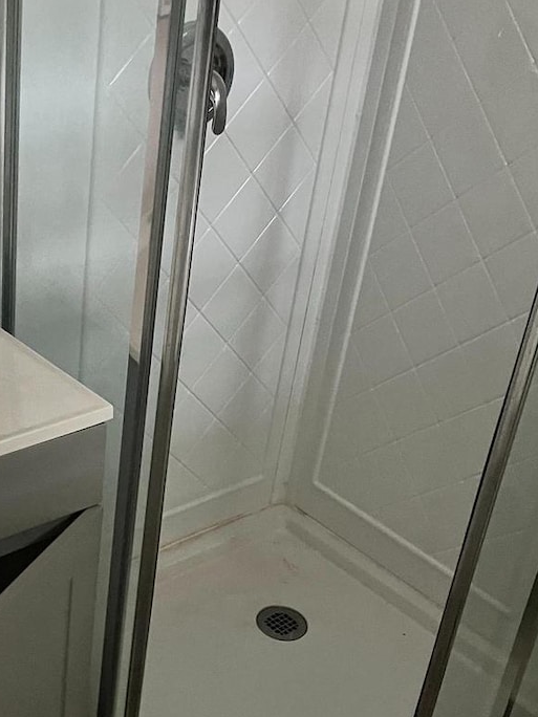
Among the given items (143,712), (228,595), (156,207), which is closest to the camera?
(156,207)

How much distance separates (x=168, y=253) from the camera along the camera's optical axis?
129 cm

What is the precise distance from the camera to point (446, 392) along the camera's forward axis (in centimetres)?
217

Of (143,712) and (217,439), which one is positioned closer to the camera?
(143,712)

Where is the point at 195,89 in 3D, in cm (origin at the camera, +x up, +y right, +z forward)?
(32, -9, 121)

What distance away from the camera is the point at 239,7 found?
181cm

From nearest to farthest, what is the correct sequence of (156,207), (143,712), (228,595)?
1. (156,207)
2. (143,712)
3. (228,595)

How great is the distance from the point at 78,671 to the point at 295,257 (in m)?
1.07

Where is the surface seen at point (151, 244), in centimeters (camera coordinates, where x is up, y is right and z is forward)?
(14, -15, 128)

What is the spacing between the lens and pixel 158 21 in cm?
118

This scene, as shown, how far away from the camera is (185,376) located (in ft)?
6.84

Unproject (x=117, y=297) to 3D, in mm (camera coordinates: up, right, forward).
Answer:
(88, -219, 1447)

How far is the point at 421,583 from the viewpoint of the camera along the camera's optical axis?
7.49 feet

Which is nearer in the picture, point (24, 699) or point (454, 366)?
point (24, 699)

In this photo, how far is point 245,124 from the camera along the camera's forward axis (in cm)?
194

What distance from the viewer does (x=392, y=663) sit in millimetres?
2099

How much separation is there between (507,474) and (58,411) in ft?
1.97

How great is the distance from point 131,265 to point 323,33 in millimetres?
814

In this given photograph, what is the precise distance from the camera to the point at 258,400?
228 cm

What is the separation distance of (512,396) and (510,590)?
0.42 meters

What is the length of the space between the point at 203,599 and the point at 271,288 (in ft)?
2.28

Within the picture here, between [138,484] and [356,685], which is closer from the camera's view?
[138,484]

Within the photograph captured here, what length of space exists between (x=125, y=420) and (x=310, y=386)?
984 millimetres
